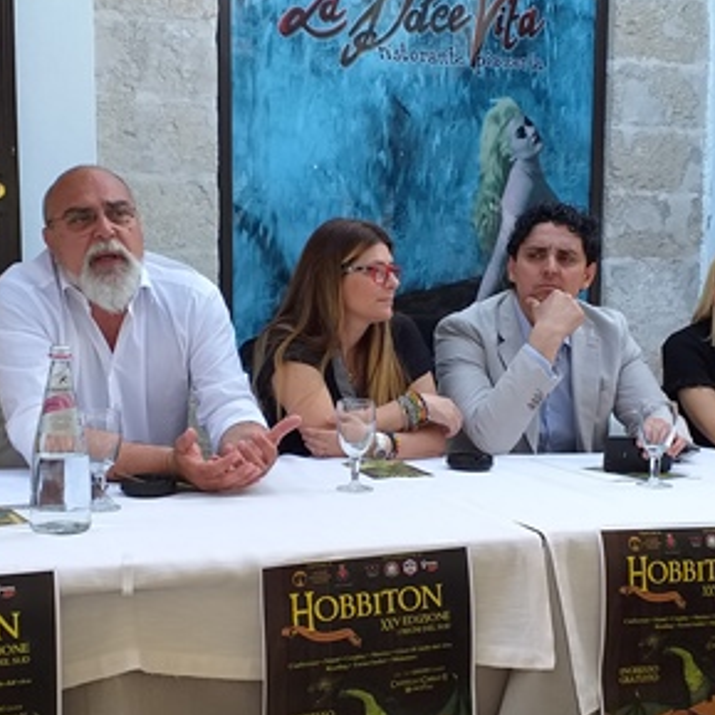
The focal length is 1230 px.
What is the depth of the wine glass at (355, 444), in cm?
226.1
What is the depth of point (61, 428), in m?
1.812
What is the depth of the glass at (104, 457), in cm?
204.5
